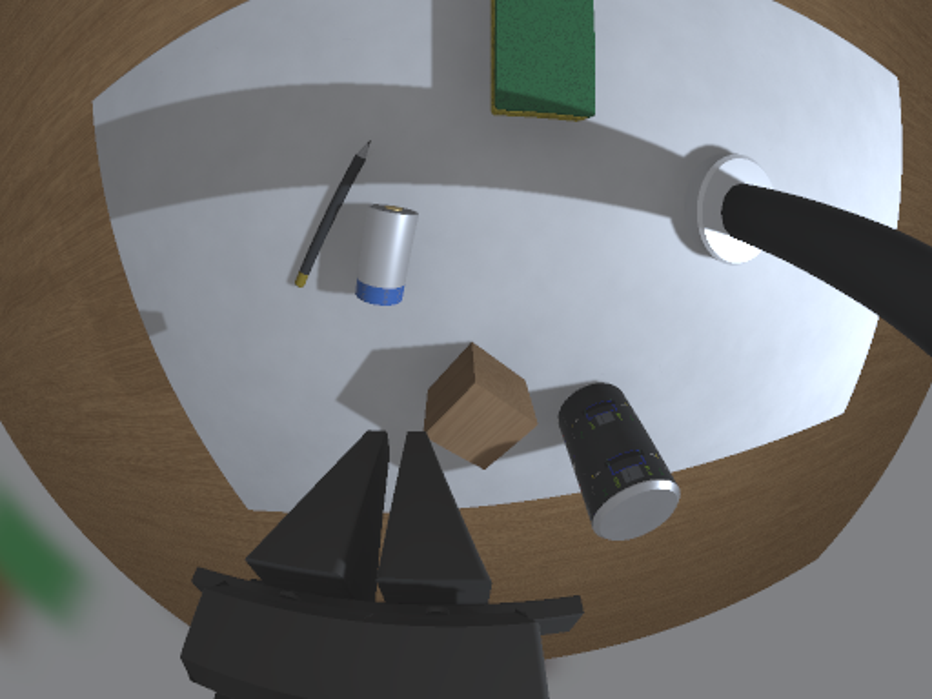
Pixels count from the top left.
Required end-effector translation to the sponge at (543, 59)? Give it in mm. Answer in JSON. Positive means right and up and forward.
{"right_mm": 73, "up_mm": 163, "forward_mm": 122}

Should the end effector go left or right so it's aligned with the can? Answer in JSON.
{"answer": "right"}

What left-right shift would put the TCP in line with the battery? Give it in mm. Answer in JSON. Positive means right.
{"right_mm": -21}

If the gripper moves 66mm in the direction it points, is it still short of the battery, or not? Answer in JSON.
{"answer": true}

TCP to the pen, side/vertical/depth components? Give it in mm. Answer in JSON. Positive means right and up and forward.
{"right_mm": -62, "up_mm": 64, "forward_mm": 143}

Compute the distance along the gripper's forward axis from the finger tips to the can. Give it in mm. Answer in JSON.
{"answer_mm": 54}

